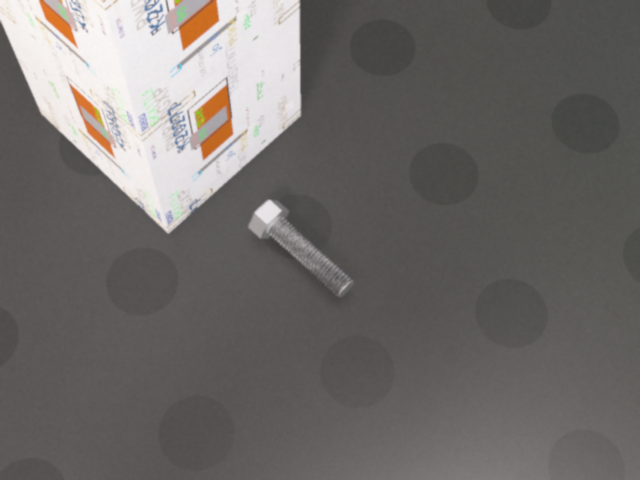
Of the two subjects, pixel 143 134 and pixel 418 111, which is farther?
pixel 418 111

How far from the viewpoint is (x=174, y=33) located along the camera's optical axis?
310mm

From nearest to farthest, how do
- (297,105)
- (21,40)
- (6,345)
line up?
(21,40)
(6,345)
(297,105)

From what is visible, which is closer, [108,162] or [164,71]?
[164,71]

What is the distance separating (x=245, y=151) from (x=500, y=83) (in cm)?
10.1

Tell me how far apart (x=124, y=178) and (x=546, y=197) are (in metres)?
0.150

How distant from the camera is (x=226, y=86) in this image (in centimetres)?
35.8

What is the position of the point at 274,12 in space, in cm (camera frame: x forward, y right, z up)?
(34.8, -1.4, 6.9)

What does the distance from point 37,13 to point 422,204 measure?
0.153 meters

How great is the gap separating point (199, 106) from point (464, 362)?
0.124 m

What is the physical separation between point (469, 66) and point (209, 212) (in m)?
0.114

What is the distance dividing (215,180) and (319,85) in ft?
0.190

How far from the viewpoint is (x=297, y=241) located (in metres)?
0.393

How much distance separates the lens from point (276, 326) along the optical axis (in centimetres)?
39.2

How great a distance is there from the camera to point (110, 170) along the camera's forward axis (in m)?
0.402

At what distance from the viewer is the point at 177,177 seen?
0.377m

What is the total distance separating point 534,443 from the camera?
377mm

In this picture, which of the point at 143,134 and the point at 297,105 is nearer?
the point at 143,134

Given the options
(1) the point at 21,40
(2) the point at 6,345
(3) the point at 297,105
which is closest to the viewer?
(1) the point at 21,40

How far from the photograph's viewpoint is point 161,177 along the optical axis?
1.205 feet

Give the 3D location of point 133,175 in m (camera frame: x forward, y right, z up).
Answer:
(0.381, -0.062, 0.021)

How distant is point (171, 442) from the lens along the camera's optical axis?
1.232 feet

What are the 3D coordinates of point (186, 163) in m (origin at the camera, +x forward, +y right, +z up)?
(0.375, -0.044, 0.025)
